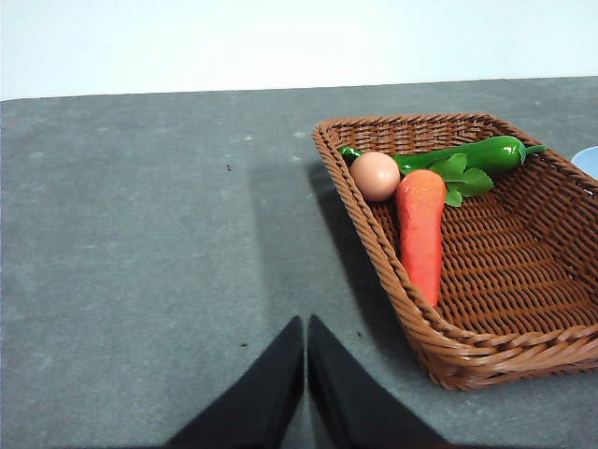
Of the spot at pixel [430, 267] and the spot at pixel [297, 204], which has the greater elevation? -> spot at pixel [430, 267]
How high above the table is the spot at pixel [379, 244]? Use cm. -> 6.1
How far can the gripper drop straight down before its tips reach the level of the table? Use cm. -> 11.7
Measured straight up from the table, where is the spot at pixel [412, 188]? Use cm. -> 4.9
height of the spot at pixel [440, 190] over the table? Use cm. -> 4.8
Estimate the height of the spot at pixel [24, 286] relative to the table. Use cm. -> 0.0
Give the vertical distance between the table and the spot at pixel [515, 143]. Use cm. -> 6.4
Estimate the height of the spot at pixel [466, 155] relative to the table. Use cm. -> 5.5
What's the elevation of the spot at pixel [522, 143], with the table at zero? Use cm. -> 6.4
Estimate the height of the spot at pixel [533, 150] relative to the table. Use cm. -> 6.2
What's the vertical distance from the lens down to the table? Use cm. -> 21.1
